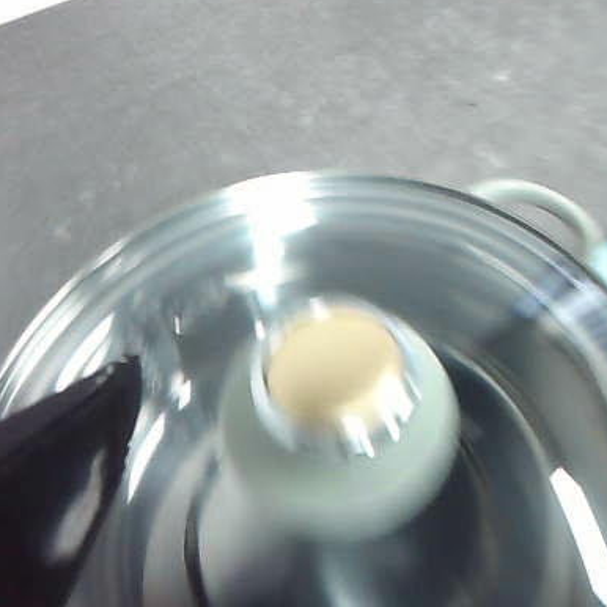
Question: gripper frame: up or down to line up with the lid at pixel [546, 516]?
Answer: down

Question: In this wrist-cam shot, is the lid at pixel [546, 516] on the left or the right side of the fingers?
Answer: right

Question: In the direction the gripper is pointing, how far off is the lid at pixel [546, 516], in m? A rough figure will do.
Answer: 0.13 m

